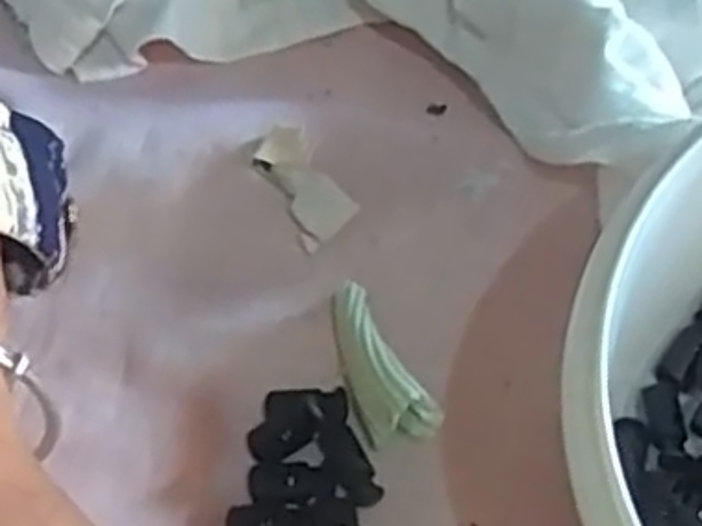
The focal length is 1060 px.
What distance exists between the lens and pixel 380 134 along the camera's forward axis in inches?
12.37

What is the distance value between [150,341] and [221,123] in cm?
6.8

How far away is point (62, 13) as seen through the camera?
1.141 ft

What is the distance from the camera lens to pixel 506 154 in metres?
0.308

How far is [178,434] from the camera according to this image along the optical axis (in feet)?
0.896

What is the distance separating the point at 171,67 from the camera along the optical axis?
0.350 meters

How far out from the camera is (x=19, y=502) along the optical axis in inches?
7.51

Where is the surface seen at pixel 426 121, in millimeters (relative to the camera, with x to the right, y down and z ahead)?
(23, -41, 319)

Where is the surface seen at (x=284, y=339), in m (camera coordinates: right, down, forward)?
(-0.017, 0.021, 0.283)

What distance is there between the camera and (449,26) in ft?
1.088

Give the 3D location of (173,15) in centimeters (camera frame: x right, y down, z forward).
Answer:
(-5.5, -7.5, 34.2)

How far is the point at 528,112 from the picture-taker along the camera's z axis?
12.20 inches

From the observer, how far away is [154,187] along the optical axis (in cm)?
31.0
